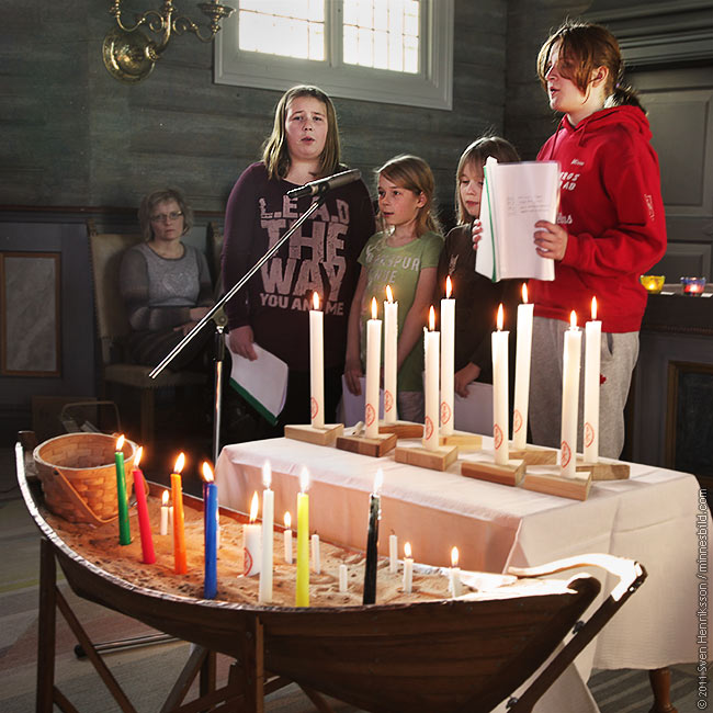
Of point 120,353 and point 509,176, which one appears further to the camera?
point 120,353

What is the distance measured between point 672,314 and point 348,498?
1.75m

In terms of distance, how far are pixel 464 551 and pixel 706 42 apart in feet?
15.4

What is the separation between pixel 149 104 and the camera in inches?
195

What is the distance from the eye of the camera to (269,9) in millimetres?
5484

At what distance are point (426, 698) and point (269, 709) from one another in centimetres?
107

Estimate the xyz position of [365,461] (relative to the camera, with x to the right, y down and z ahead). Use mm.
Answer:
(18, 202, 1811)

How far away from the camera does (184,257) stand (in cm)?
457

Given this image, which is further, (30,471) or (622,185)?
(622,185)

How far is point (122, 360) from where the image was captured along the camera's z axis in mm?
4574

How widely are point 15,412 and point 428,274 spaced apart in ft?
9.31

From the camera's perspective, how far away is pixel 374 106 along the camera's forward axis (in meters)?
5.83

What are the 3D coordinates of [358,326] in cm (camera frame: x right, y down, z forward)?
(1, -10, 306)

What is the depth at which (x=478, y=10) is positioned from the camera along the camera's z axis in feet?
20.5

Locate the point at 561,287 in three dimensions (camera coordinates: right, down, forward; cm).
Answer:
(50, -17, 229)

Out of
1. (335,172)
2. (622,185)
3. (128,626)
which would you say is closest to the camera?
(622,185)

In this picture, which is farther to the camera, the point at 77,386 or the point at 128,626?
the point at 77,386

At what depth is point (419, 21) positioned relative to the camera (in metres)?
6.12

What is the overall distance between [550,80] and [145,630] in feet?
5.79

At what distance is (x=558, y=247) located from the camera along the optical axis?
204 centimetres

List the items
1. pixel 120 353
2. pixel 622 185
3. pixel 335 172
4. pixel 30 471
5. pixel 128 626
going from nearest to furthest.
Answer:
pixel 30 471 < pixel 622 185 < pixel 128 626 < pixel 335 172 < pixel 120 353

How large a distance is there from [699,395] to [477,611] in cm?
221

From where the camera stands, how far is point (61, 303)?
4.88 metres
